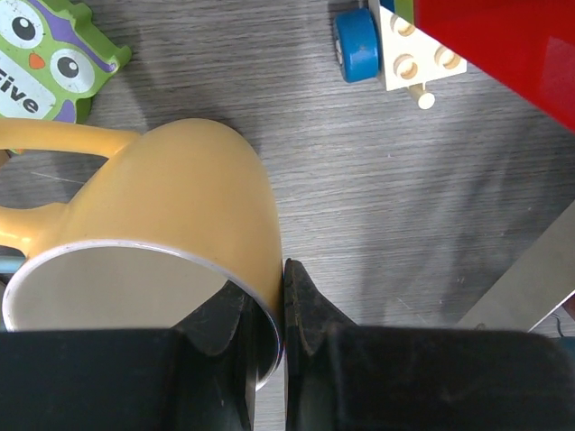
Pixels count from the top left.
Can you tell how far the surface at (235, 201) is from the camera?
approx. 12 cm
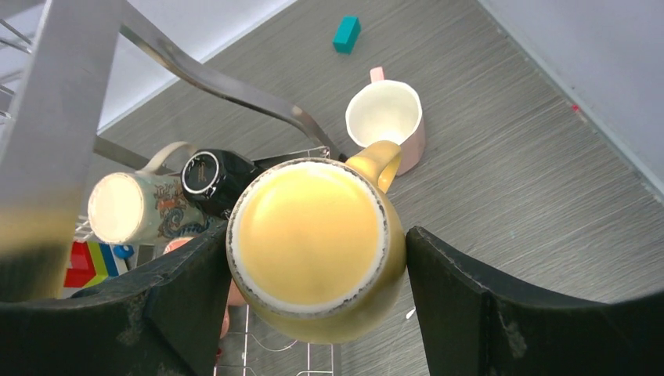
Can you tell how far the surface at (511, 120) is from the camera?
approx. 43 cm
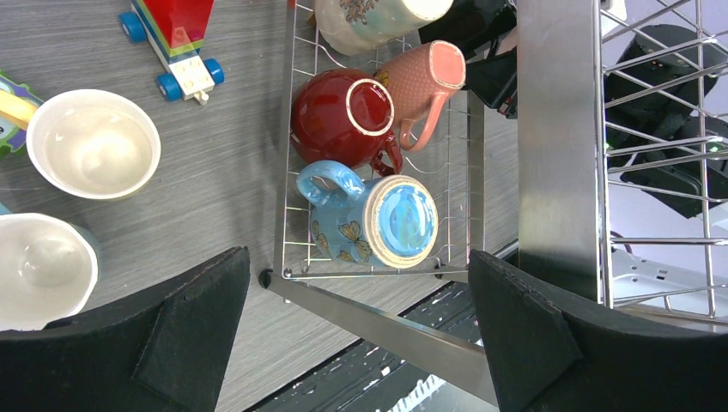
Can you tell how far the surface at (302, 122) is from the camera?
approx. 37 cm
